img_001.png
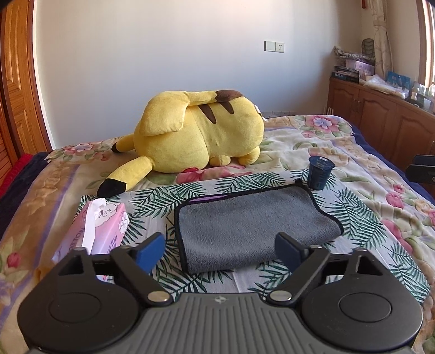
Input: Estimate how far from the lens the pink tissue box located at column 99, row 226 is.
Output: Approximately 29.0 centimeters
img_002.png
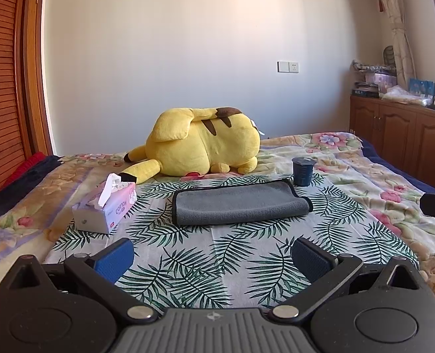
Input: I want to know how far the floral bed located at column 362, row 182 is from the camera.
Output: Approximately 67.5 centimeters
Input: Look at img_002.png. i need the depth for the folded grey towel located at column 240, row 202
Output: Approximately 53.6 centimeters
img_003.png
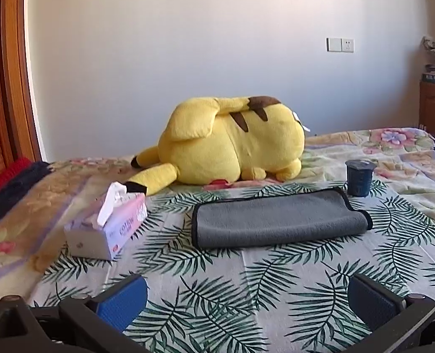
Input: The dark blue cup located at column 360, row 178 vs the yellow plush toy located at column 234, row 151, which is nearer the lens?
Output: The dark blue cup
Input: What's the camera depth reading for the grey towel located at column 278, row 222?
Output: Approximately 50.4 centimeters
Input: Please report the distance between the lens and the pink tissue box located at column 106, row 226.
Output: Approximately 44.6 centimeters
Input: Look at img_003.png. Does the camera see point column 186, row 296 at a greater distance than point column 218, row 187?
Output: No
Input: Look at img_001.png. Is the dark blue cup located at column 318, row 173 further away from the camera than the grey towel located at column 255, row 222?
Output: Yes
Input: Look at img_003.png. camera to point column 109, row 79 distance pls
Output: Approximately 169.1 centimeters
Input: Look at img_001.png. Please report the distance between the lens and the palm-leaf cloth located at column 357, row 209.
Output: Approximately 39.3 centimeters
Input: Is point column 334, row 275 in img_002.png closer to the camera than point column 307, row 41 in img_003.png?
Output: Yes
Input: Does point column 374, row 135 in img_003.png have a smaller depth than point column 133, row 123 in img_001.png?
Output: Yes
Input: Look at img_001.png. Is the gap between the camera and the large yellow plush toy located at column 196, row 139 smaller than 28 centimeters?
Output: No
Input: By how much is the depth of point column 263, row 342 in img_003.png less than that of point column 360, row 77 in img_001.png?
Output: 91.9 centimeters
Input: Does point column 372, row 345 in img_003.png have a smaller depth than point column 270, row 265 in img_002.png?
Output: Yes
